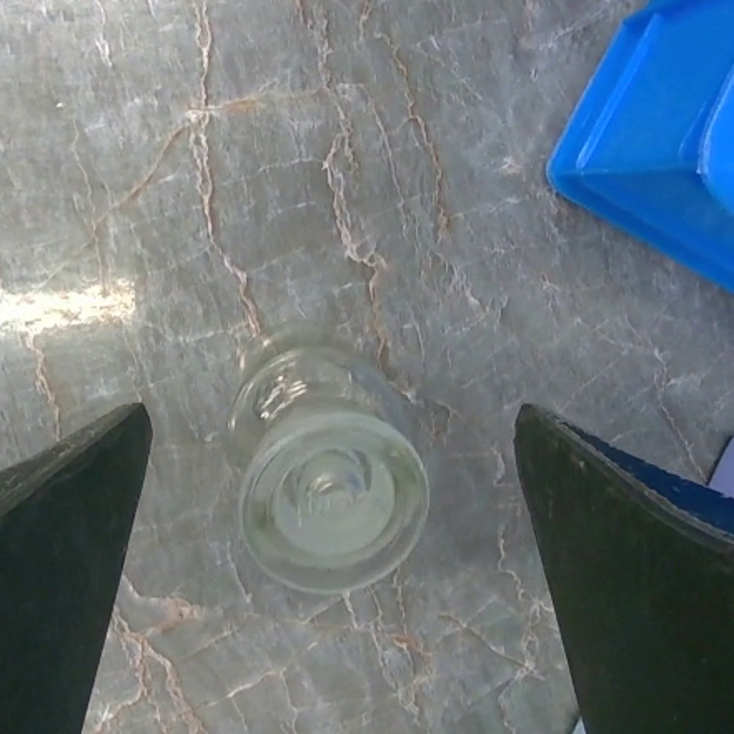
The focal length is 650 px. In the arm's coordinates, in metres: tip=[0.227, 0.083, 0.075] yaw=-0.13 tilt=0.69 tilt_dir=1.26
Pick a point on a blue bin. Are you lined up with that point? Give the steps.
Blue bin: pixel (716, 138)
Where the gripper would land if lowered vertically: (330, 426)
Offset right in the image ≈ 0.074 m
Offset up in the image ≈ 0.062 m
Image right, in the arm's axes = (cos(yaw), sin(yaw)) = (cos(-0.13), sin(-0.13)) = (0.992, -0.130)
Image up, in the arm's axes = (-sin(yaw), cos(yaw)) = (0.130, 0.992)
Move = offset right × image right + offset up × image up = 0.074 × (0.992, -0.130) + 0.062 × (0.130, 0.992) = (0.081, 0.052) m
New position = tip + move = (0.227, 0.083) + (0.081, 0.052) = (0.308, 0.135) m
Length of the move = √(0.081² + 0.052²) = 0.096 m
Lined up (within 0.02 m)? 0.096 ≥ 0.02, so no
